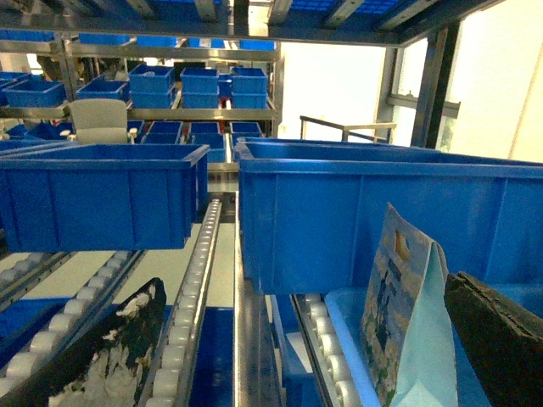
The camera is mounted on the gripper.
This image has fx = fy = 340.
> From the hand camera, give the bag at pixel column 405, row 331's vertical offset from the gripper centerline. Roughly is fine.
14 cm down
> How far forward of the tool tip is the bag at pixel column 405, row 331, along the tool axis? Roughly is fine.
Around 10 cm
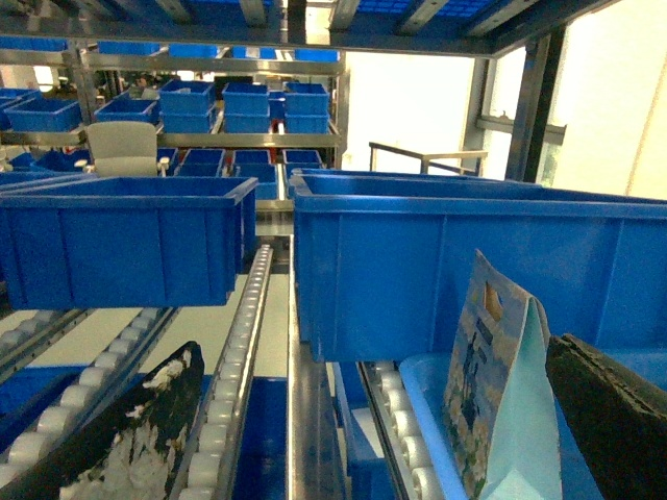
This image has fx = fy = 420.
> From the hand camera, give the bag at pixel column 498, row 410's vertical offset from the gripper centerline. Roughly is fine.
14 cm down
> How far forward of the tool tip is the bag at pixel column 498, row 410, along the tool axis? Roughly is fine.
Around 10 cm
